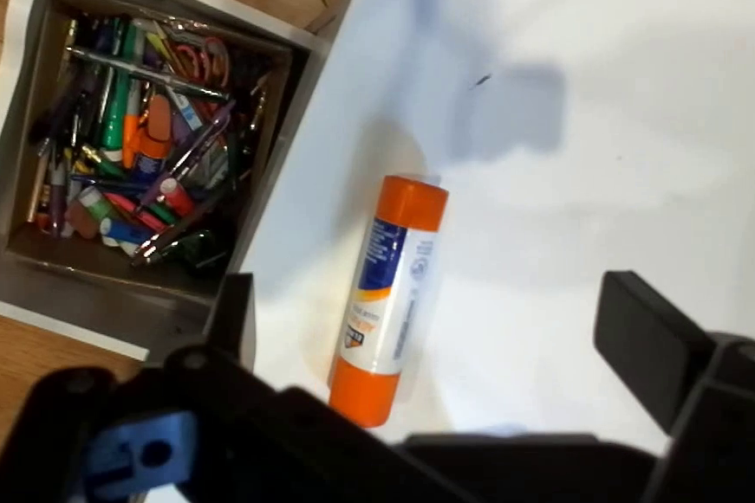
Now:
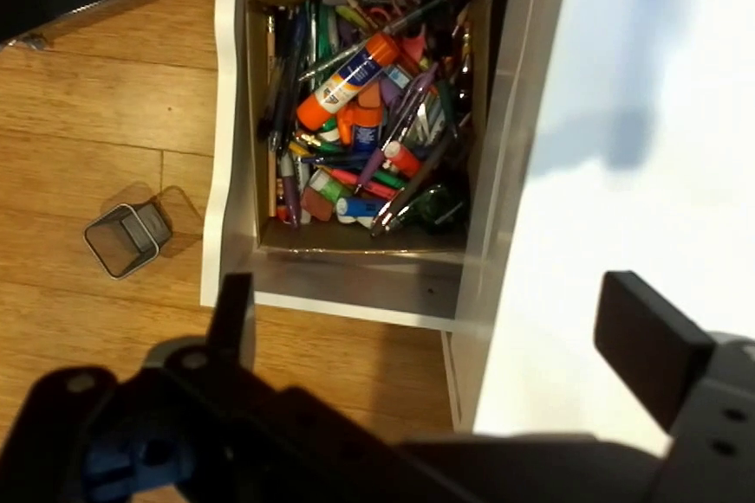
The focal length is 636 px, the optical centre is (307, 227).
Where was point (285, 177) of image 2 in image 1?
[54, 185]
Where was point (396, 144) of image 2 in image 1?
[174, 181]
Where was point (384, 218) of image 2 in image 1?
[147, 250]
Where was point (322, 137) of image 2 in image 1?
[104, 154]
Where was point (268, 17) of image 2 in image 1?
[71, 20]
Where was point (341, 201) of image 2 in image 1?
[105, 221]
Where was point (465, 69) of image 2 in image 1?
[253, 128]
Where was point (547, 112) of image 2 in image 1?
[275, 210]
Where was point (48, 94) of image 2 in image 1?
out of view
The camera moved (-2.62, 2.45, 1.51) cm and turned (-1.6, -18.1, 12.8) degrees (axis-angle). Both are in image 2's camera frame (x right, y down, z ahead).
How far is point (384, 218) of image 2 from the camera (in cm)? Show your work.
Match in image 1: (147, 250)
Lens distortion: small
Without the rotation = (147, 250) rotated by (1.6, 18.1, -12.8) degrees = (356, 244)
Parallax in x = 356 - 384 = -28 px
Pixels from centre = 356 - 307 = 49 px
Depth = (focal length * move right - pixels from centre * move ahead) / parallax = (636 * (-2.62) - 49 * 1.51) / (-28) = (-1666.32 - 73.99) / (-28) = -1740.31 / (-28) = 62.2 cm
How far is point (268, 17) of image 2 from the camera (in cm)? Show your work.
Match in image 1: (71, 20)
Lens distortion: small
Without the rotation = (71, 20) rotated by (1.6, 18.1, -12.8) degrees = (241, 48)
Parallax in y = 48 - 17 = 31 px
Pixels from centre = 48 - 227 = -179 px
Depth = (focal length * move down - pixels from centre * move ahead) / parallax = (636 * 2.45 - (-179) * 1.51) / 31 = (1558.2 - (-270.29)) / 31 = 1828.49 / 31 = 59.0 cm
